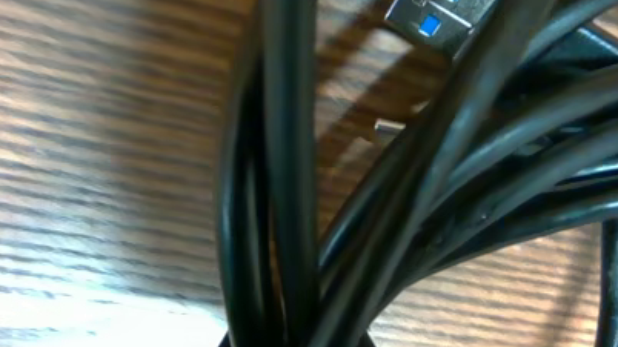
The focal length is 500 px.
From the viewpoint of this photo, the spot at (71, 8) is 7.1 centimeters away.
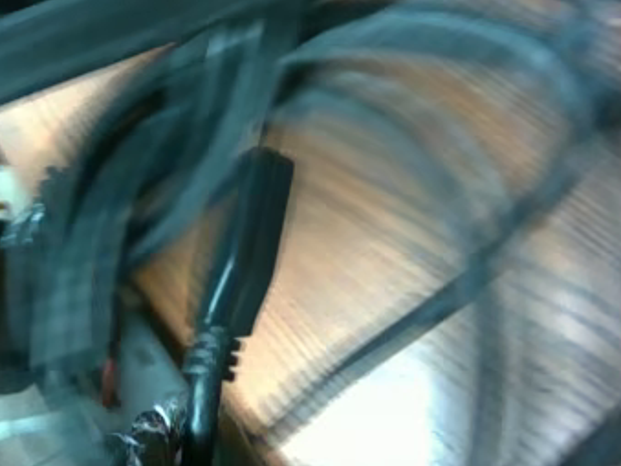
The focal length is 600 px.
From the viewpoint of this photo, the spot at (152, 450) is 7.7 centimeters away.
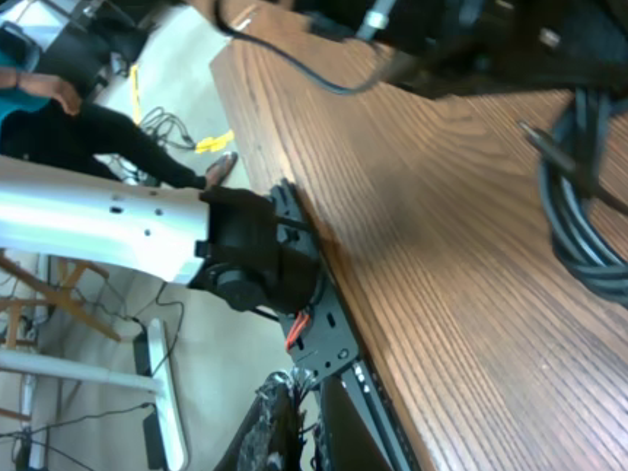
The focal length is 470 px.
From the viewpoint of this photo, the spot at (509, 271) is 38.6 centimeters away.
